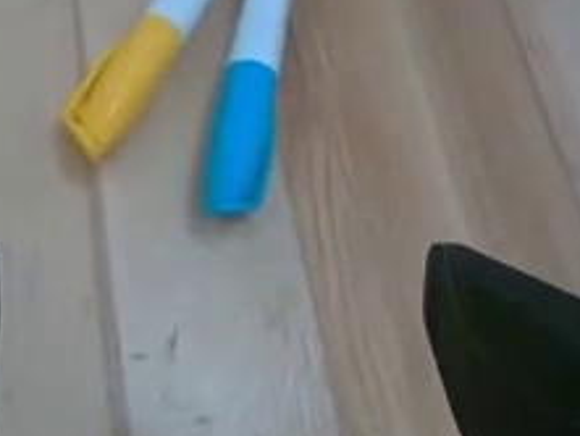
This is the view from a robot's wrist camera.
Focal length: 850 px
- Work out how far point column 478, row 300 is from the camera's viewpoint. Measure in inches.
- about 3.9 in
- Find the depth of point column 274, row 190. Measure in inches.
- about 7.9 in
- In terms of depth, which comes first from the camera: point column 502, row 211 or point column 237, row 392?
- point column 237, row 392
